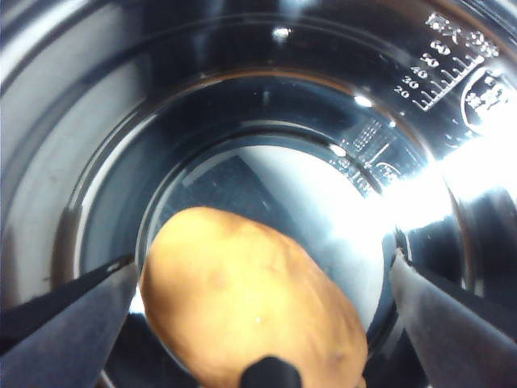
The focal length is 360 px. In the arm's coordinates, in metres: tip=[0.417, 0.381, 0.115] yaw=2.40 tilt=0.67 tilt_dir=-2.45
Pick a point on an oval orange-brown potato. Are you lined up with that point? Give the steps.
Oval orange-brown potato: at (236, 295)
Going straight down, the gripper lands at: (264, 263)
Error right in the image: about -0.011 m
Error up in the image: about -0.012 m
Image right, in the arm's axes = (cos(yaw), sin(yaw)) = (cos(2.40), sin(2.40)) = (-0.737, 0.675)
Image up, in the arm's axes = (-sin(yaw), cos(yaw)) = (-0.675, -0.737)
Move = error right * image right + error up * image up = -0.011 * (-0.737, 0.675) + (-0.012) * (-0.675, -0.737) = (0.016, 0.001) m
New position = tip + move = (0.417, 0.381) + (0.016, 0.001) = (0.433, 0.382) m
Length of the move = sqrt(0.016^2 + 0.001^2) = 0.016 m
Lined up (within 0.02 m)? 0.016 < 0.02, so yes
